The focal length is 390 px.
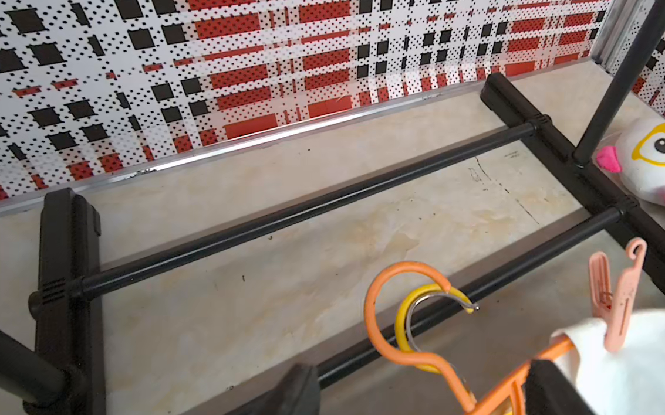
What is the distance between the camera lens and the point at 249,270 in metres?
0.443

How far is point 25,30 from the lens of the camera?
42.1 centimetres

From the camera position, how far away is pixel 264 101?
0.572 m

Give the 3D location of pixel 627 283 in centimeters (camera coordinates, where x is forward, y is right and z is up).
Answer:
(21.9, 18.3, -4.6)

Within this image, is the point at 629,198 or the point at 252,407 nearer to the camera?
the point at 252,407

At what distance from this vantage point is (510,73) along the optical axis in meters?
0.661

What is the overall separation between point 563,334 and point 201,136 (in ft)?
1.632

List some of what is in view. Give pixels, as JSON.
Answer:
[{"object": "orange hanger", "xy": [459, 395]}]

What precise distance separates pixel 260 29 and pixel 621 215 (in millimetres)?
481

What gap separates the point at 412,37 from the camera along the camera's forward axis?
22.30 inches

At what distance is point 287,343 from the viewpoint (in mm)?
398

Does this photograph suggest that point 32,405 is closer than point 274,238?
Yes

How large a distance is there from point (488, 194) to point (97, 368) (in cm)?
41.6

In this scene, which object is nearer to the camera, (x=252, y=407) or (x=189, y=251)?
(x=252, y=407)

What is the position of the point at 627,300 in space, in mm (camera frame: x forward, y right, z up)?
(222, 184, -57)

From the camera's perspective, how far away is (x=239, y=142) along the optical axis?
0.574m

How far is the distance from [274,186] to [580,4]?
0.601 metres

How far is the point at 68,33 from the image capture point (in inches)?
17.00
